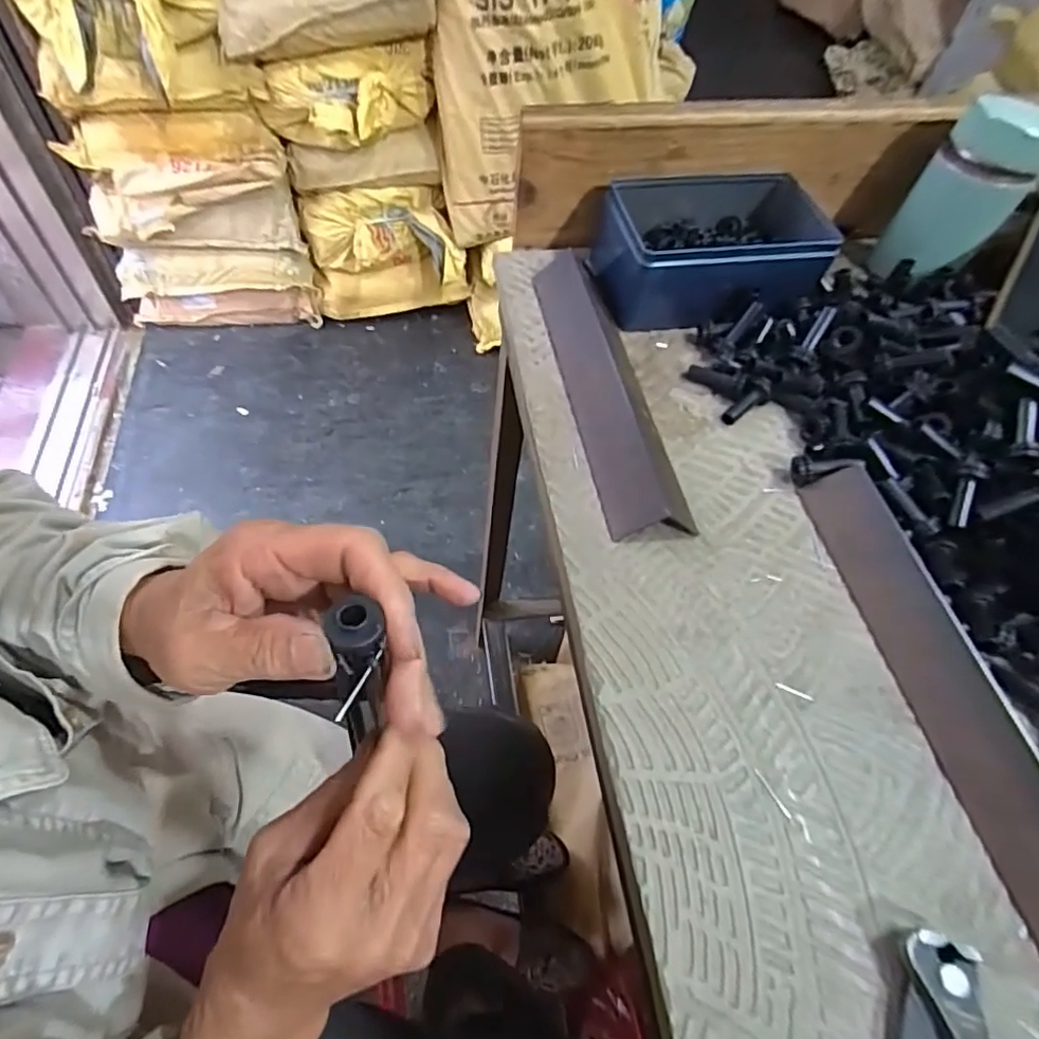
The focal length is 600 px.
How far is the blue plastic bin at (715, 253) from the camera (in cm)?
44.2
